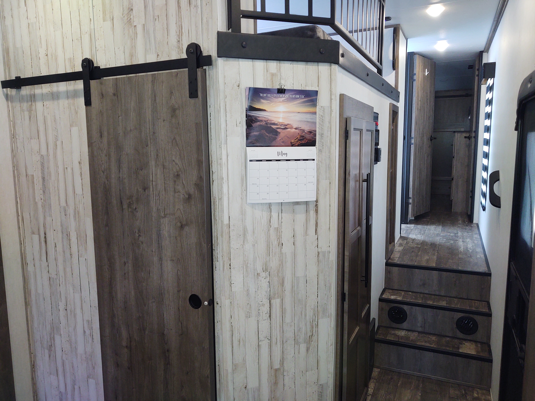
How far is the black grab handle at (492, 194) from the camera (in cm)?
261.1
